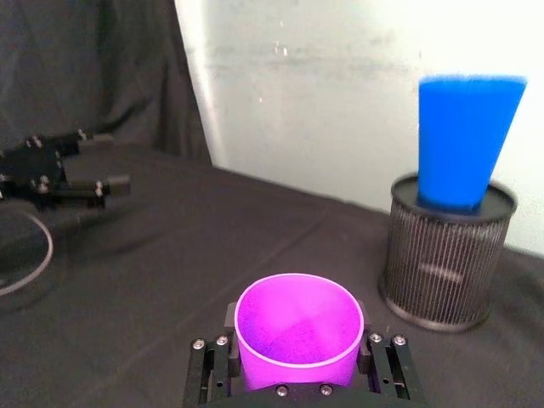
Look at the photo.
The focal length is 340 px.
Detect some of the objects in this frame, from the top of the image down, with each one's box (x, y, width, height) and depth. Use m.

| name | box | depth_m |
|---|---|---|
| blue cup | [418, 76, 108, 134] | 0.205 |
| black mesh container | [380, 176, 136, 156] | 0.236 |

